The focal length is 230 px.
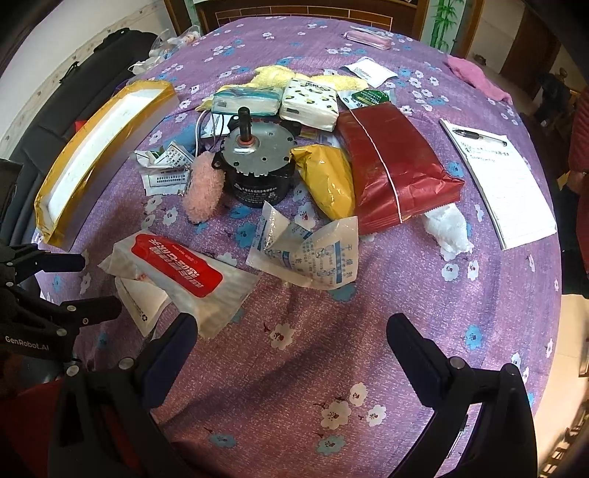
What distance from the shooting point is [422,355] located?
2.72 inches

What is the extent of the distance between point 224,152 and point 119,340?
199mm

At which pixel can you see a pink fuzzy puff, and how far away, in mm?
[203,191], 143 mm

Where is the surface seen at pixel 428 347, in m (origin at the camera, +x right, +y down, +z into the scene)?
(0.054, 0.039, 0.072)

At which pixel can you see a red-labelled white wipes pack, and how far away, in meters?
[177, 261], 0.154 meters

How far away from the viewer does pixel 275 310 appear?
6.69 inches

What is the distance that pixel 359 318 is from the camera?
0.533 ft

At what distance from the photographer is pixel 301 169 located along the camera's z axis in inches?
6.23

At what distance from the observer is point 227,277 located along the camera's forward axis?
0.165 m

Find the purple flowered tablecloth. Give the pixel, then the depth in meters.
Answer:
[368, 331], 0.158 meters

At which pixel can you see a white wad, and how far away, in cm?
[447, 228], 12.7 cm

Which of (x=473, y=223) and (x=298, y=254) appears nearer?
(x=298, y=254)

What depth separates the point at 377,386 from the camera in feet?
0.466

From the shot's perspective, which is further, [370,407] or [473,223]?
[473,223]

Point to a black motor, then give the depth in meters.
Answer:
(258, 166), 0.150 meters

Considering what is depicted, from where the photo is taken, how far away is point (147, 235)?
15.8cm

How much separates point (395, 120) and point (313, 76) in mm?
150

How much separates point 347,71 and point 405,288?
33.5 cm

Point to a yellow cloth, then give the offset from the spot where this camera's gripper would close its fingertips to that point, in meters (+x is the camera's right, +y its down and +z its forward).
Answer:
(272, 75), offset (-0.024, -0.242, 0.082)

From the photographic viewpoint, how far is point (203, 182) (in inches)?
5.55

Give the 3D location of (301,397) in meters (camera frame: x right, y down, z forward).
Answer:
(0.007, 0.110, 0.143)

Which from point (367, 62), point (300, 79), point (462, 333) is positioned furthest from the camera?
point (367, 62)

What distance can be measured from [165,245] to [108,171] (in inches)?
7.52
